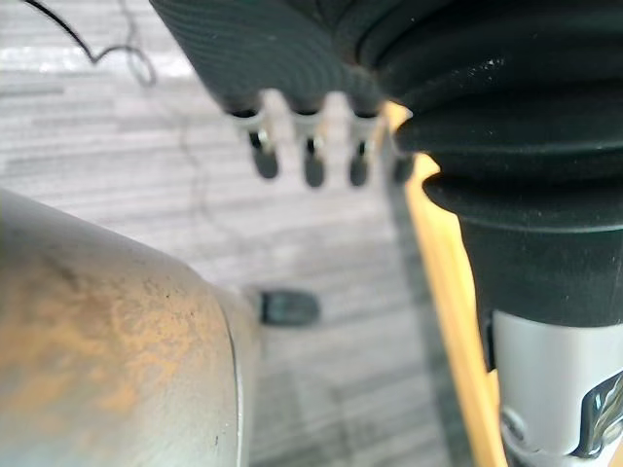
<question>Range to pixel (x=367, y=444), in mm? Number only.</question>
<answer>497</answer>
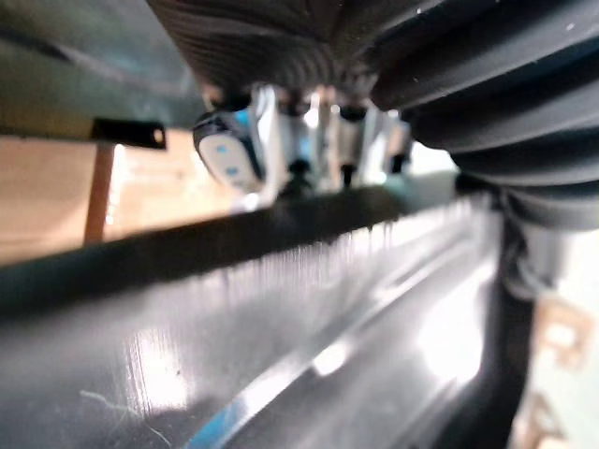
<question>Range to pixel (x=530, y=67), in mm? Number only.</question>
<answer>60</answer>
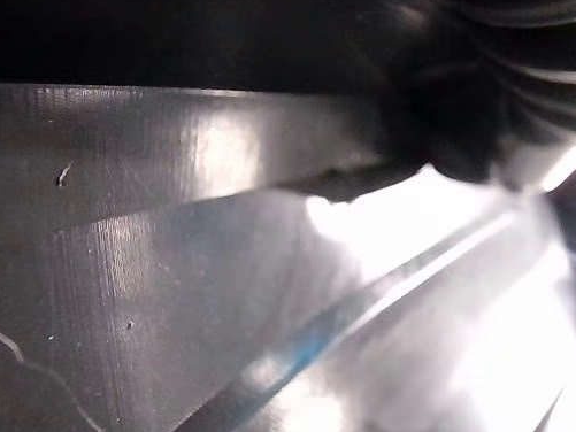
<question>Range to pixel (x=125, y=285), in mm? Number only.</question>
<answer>67</answer>
